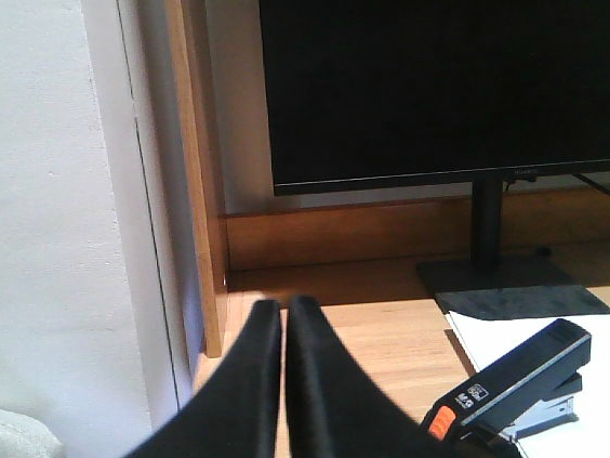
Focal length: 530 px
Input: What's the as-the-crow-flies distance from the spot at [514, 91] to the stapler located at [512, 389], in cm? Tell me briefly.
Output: Looks like 30 cm.
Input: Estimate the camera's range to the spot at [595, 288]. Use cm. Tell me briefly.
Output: The spot at [595, 288] sits about 63 cm away.
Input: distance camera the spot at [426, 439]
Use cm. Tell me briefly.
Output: The depth is 7 cm.
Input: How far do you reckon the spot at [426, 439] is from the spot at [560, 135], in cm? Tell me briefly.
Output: 55 cm
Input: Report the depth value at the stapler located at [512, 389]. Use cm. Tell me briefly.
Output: It's about 38 cm away.
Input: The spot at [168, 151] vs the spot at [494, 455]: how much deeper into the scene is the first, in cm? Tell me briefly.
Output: Estimated 26 cm.
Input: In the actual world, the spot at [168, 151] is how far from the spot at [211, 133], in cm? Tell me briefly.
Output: Roughly 7 cm in a straight line.
